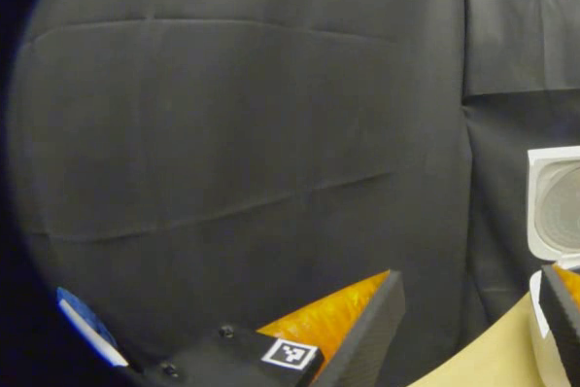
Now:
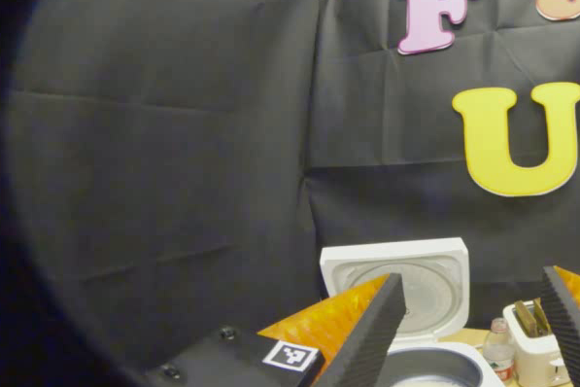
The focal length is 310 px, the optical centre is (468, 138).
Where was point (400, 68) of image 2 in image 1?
[555, 5]
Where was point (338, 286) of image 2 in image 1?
[539, 192]
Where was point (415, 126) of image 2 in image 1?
[577, 57]
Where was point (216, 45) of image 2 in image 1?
out of view
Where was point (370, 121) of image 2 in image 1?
[532, 52]
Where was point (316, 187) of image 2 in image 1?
[474, 114]
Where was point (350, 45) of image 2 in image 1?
out of view
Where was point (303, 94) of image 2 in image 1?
[458, 30]
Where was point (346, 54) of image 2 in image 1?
out of view
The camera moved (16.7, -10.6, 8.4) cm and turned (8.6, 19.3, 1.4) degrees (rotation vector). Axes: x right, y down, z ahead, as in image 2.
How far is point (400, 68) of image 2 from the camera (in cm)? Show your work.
In image 1: (555, 5)
Lens distortion: too large to triangulate
Depth ≈ 91.7 cm
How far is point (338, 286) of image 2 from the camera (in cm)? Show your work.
In image 1: (539, 192)
Lens distortion: too large to triangulate
Depth ≈ 43.1 cm
